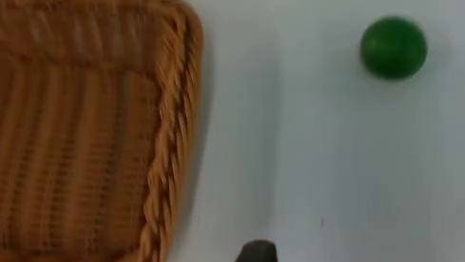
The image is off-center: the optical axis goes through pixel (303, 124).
Query: Could you estimate the x, y, z coordinates of the green ball relative to the camera? I'd like them in cm, and the axes are x right, y down, z forward.
Result: (5.9, -5.3, 37.7)
